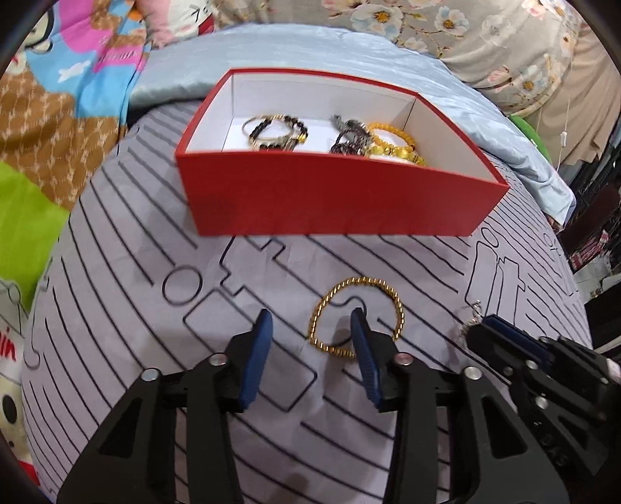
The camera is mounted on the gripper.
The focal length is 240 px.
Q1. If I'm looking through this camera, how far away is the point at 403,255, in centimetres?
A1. About 16.2 cm.

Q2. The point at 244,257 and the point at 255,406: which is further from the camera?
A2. The point at 244,257.

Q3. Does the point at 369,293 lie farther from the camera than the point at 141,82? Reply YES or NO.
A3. NO.

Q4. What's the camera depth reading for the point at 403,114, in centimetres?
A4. About 25.5 cm.

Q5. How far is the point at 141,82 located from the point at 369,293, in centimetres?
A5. About 41.4 cm.

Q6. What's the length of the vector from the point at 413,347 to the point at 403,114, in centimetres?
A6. About 27.3 cm.

